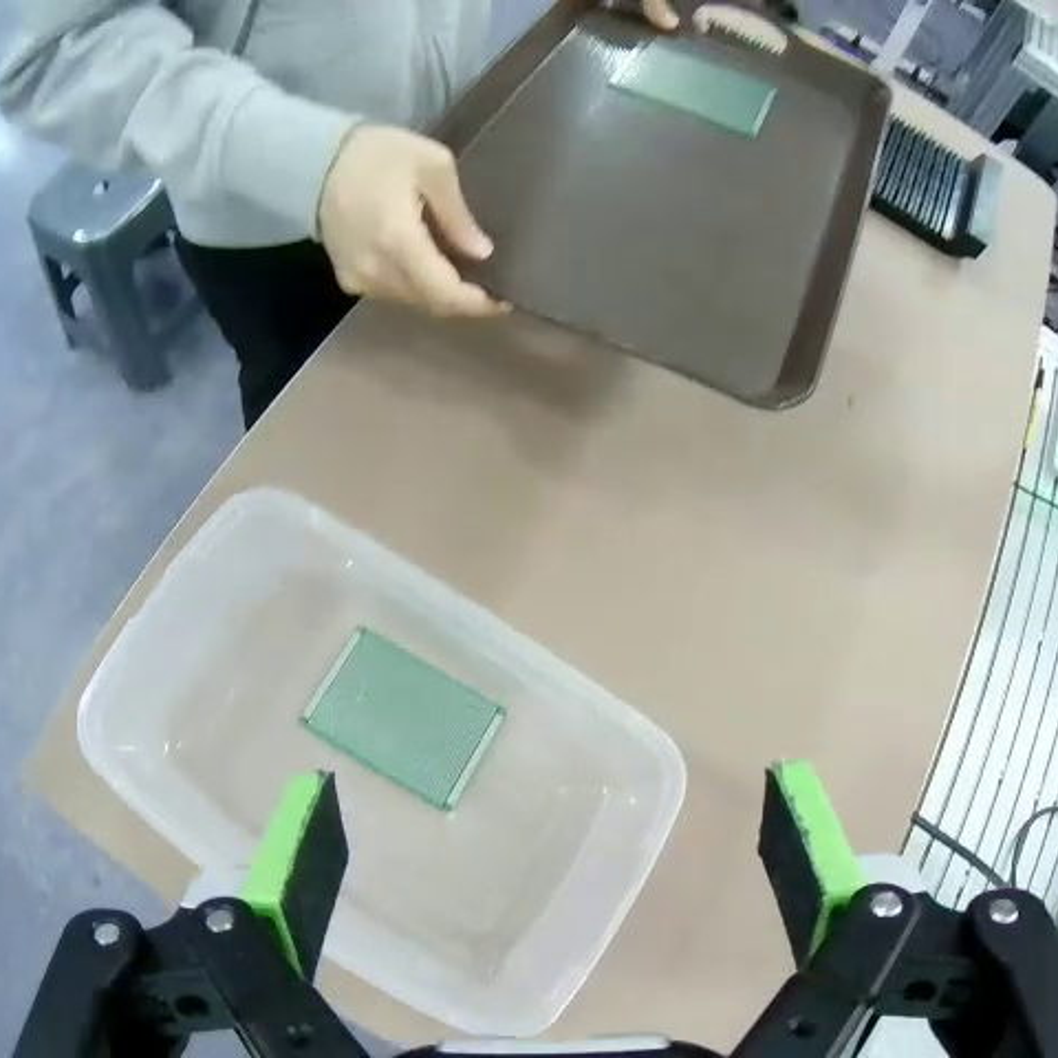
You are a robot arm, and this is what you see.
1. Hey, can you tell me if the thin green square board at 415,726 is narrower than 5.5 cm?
nope
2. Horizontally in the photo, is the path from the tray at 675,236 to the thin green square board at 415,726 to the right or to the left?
left
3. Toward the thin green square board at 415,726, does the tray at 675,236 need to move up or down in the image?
down
